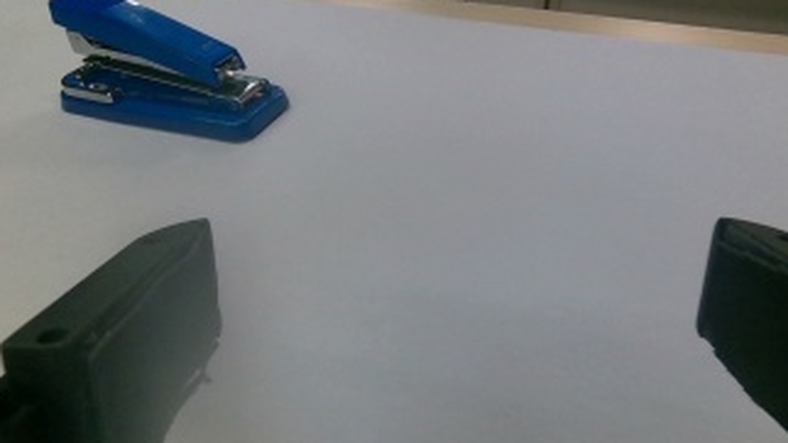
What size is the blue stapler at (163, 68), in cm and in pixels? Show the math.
True span ~ 12.7 cm
Endpoints: (75, 51), (284, 93)
Span in the image = sqrt((284 - 75)**2 + (93 - 51)**2) = 213 px
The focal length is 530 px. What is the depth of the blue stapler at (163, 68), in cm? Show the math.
Depth = focal length * true span / span in the image = 530 * 12.7 / 213 = 31.6 cm
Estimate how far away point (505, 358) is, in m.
0.17
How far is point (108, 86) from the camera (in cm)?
29.8
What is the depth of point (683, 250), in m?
0.21
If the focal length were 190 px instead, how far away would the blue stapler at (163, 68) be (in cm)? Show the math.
Depth = focal length * true span / span in the image = 190 * 12.7 / 213 = 11.3 cm
